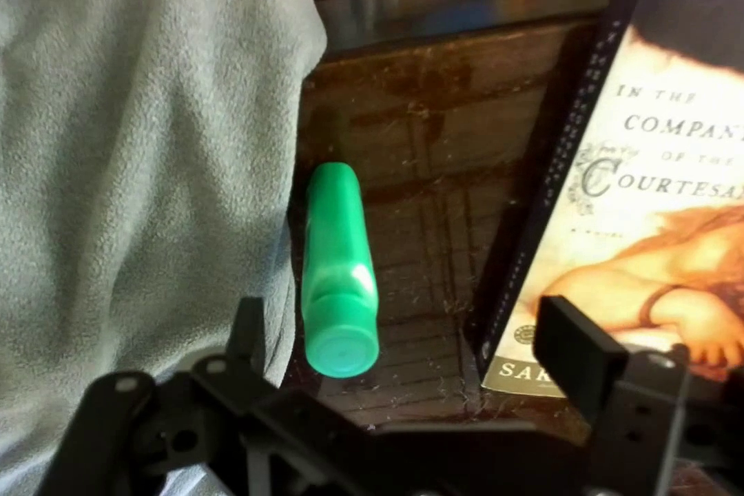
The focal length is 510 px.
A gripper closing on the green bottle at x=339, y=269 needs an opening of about 24 millimeters.
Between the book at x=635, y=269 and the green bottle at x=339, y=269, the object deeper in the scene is the book.
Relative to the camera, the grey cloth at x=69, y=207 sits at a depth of 186 millimeters.
